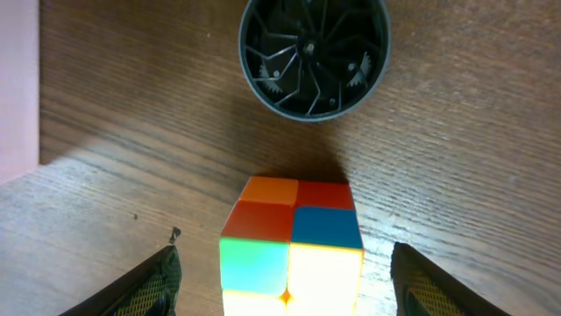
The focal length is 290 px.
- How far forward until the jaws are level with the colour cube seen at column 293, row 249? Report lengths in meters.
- It's 0.005 m.
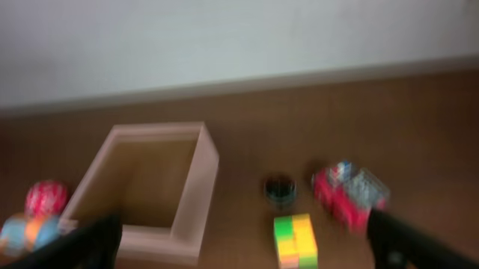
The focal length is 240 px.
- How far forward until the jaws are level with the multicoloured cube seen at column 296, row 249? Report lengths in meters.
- It's 0.150 m.
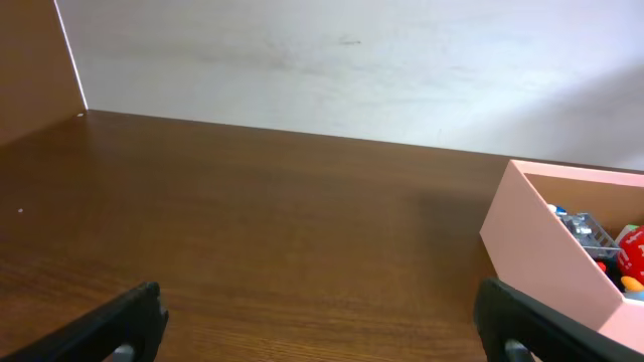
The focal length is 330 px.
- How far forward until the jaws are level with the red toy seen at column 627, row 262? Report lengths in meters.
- It's 0.156 m.
